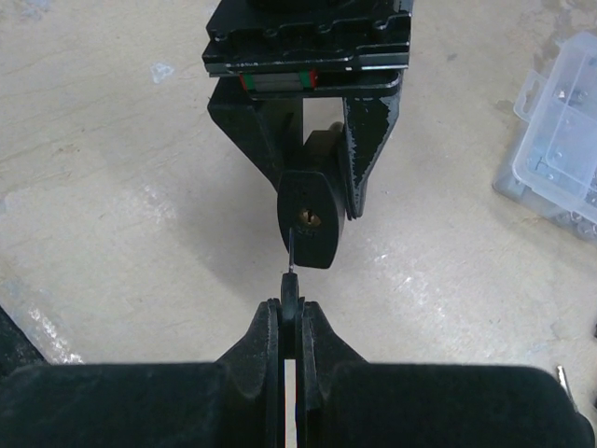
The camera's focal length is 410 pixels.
The surface at (267, 354) and the surface at (549, 87) sit about 0.308 m from each other.
The surface at (175, 122) and the surface at (373, 335) sit about 0.203 m from each other.
The surface at (135, 77) and the surface at (225, 63) sit about 0.174 m from each other.
Along the camera's viewing axis, the surface at (549, 87) is 0.294 m out.
As far as I can tell, the surface at (180, 50) is 0.308 m from the camera.
